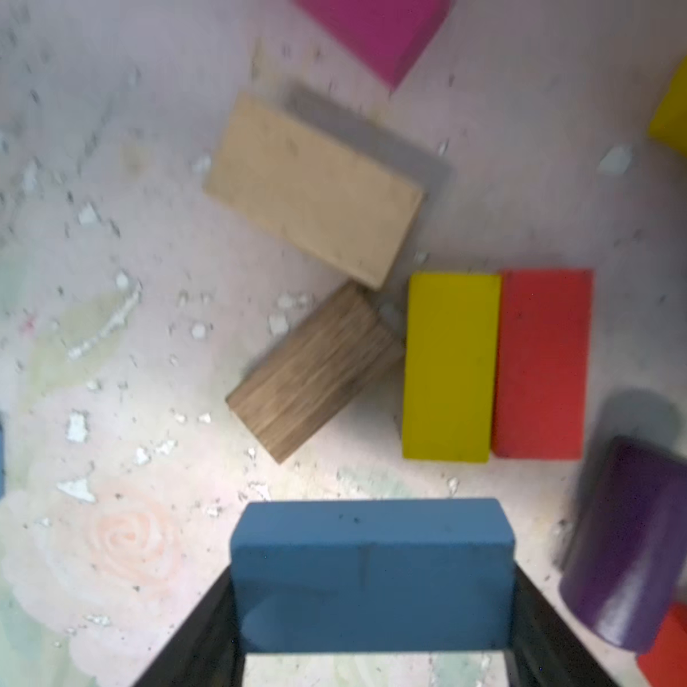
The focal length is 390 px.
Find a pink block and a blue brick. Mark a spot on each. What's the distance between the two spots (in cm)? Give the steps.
Pink block: pixel (385, 30), depth ≈ 11.6 cm
Blue brick: pixel (351, 576), depth ≈ 8.2 cm
Difference across the image ≈ 13.5 cm
Depth difference = 11.6 − 8.2 = 3.4 cm
Total distance = √(difference across the image² + depth difference²) = √(13.5² + 3.4²) = 13.9 cm
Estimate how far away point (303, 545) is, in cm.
8.1
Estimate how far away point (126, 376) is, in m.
0.152
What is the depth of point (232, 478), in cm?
15.4
